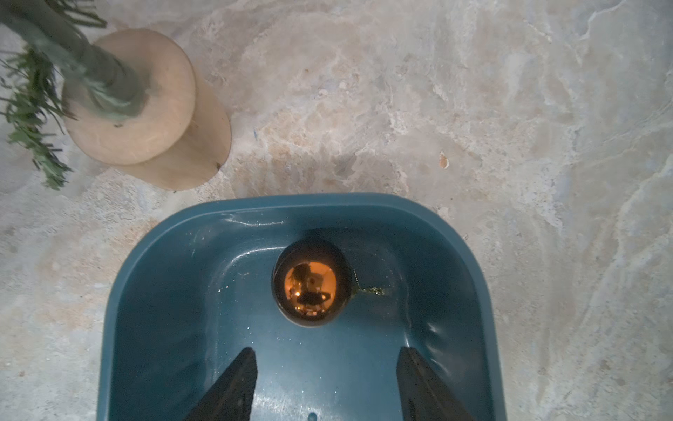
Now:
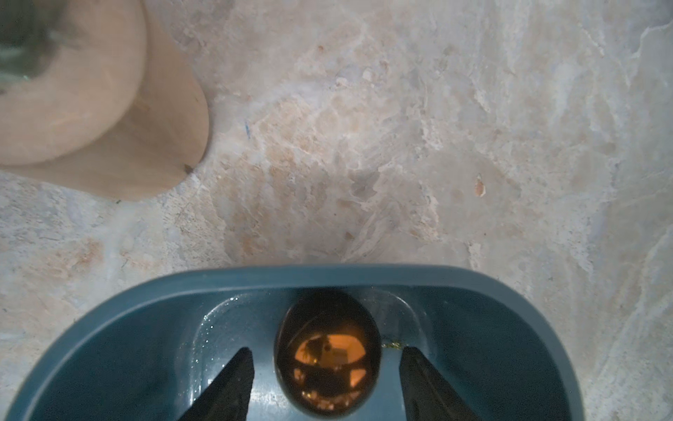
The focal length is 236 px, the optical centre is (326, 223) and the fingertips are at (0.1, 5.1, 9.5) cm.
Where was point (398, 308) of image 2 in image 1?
[375, 260]
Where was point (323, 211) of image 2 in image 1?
[312, 188]
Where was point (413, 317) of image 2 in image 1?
[387, 266]
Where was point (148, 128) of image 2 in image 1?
[197, 139]
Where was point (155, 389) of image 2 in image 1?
[194, 314]
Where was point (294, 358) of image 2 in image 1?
[283, 278]
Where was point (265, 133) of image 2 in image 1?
[268, 135]
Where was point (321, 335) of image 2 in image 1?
[304, 262]
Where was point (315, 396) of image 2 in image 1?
[302, 307]
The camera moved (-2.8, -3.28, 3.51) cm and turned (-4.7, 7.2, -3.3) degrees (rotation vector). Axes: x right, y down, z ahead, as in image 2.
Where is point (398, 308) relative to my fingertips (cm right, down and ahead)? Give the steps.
In image 1: (375, 260)
Lens distortion: small
Without the rotation = (375, 260) rotated by (4.7, -7.2, 3.3) degrees = (343, 242)
Disparity in y = 242 − 308 = -66 px
Pixels from centre = 242 − 223 = 19 px
Depth = (focal length × move down − pixels from centre × move ahead) ÷ disparity = (236 × (-3.28) − 19 × 3.51) ÷ (-66) = (-774.08 − 66.69) ÷ (-66) = -840.77 ÷ (-66) = 12.7 cm
Right of the camera ≈ 3.9 cm
Down from the camera ≈ 4.3 cm
Offset = (right, down, depth) − fingertips = (3.9, 4.3, 12.7) − (0.1, 5.1, 9.5) = (3.8, -0.8, 3.2) cm
Would closing now pinch that exact spot? no
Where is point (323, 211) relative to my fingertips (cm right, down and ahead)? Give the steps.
In image 1: (312, 188)
Lens distortion: small
Without the rotation = (312, 188) rotated by (4.7, -7.2, 3.3) degrees = (284, 166)
Disparity in y = 166 − 211 = -45 px
Pixels from centre = 166 − 223 = -57 px
Depth = (focal length × move down − pixels from centre × move ahead) ÷ disparity = (236 × (-3.28) − (-57) × 3.51) ÷ (-45) = (-774.08 − (-200.07)) ÷ (-45) = -574.01 ÷ (-45) = 12.8 cm
Right of the camera = (x − centre x) × depth ÷ focal length = (323 − 326) × 12.8 ÷ 236 = -0.2 cm
Down from the camera = (y − centre y) × depth ÷ focal length = (211 − 223) × 12.8 ÷ 236 = -0.7 cm
Offset = (right, down, depth) − fingertips = (-0.2, -0.7, 12.8) − (0.1, 5.1, 9.5) = (-0.3, -5.8, 3.3) cm
Would closing now pinch that exact spot? no
